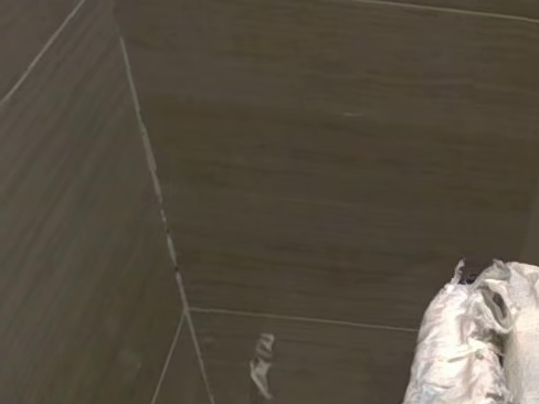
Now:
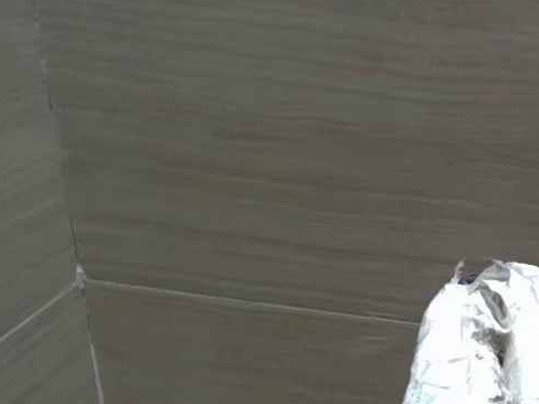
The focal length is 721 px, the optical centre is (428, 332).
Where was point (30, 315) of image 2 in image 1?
[69, 4]
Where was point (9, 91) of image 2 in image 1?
out of view
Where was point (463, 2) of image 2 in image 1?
out of view
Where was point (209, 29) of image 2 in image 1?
out of view
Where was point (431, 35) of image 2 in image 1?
out of view
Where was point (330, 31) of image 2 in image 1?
out of view
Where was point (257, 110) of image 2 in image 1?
out of view
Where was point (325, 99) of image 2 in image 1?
out of view
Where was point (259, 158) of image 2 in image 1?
out of view
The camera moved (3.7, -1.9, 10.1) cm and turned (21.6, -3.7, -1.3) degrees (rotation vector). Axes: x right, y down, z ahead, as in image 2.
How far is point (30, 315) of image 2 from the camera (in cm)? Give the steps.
In image 1: (69, 4)
Lens distortion: too large to triangulate
Estimated depth: about 42.2 cm
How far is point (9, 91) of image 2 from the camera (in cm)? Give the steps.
In image 1: out of view, so can't triangulate
Estimated depth: about 38.6 cm
